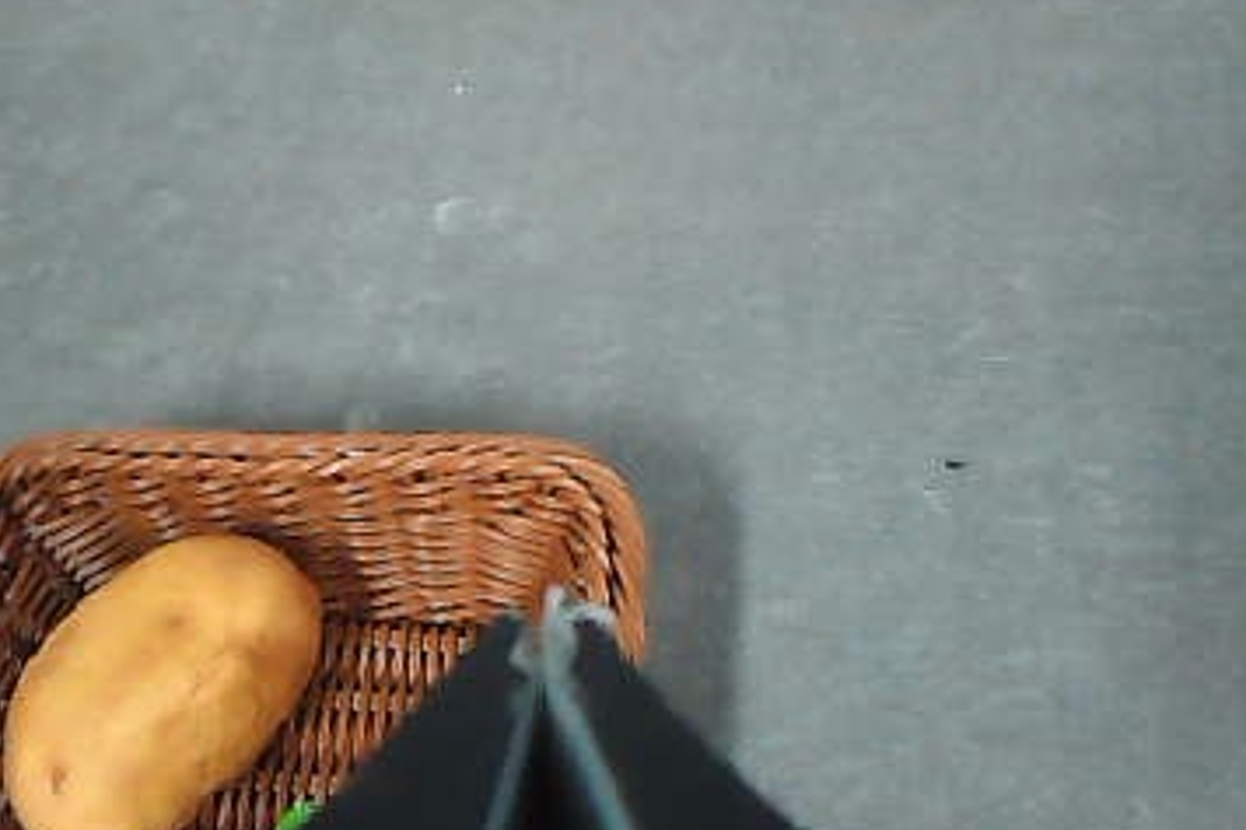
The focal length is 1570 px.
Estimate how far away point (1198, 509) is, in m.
0.452
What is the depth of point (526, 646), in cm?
11.8
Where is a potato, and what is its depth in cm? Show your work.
Position in the image: (162, 691)
Edges: (71, 611), (240, 779)
Span in the image = √((240 − 71)² + (779 − 611)²) = 238 px
Actual span ≈ 6.1 cm
Distance = focal length × actual span / span in the image = 1570 × 6.1 / 238 = 40.2 cm
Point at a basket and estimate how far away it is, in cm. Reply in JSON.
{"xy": [425, 506], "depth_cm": 42.3}
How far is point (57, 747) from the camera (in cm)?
38.7
